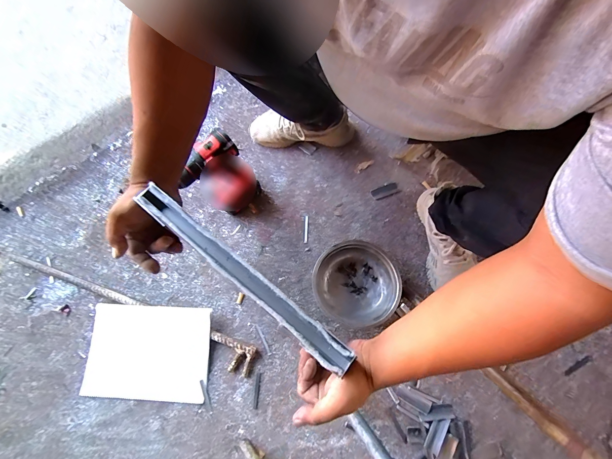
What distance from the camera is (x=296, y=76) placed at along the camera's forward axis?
2.026ft

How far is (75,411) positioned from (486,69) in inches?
38.94

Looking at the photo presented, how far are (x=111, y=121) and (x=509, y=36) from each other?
995 millimetres

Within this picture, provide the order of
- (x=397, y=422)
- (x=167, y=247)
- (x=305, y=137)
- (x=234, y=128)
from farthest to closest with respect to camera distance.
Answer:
(x=234, y=128) > (x=305, y=137) > (x=397, y=422) > (x=167, y=247)

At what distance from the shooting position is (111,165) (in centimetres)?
84.3

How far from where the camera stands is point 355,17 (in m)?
0.233

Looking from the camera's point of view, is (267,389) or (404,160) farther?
(404,160)

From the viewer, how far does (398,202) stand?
78.7 cm

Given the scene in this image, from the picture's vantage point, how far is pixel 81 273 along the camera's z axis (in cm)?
76.3

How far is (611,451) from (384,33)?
3.104 ft

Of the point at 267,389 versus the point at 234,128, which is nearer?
the point at 267,389

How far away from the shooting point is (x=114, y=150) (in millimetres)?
848

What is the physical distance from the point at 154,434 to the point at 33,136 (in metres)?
0.892

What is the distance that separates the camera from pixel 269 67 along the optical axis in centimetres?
57.1

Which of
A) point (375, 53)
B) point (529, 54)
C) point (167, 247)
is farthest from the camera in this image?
point (167, 247)

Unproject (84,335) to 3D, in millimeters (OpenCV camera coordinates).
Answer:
(-560, 268, 723)

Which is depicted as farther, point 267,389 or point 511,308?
point 267,389

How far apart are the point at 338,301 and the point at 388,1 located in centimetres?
61.3

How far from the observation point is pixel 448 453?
62.3cm

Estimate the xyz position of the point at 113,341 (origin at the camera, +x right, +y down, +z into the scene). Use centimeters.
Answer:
(-48.5, 28.3, 72.0)

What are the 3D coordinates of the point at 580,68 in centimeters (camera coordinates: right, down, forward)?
(16.0, -9.4, 16.7)

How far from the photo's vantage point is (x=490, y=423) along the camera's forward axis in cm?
64.3

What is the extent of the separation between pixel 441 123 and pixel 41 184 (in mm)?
1044
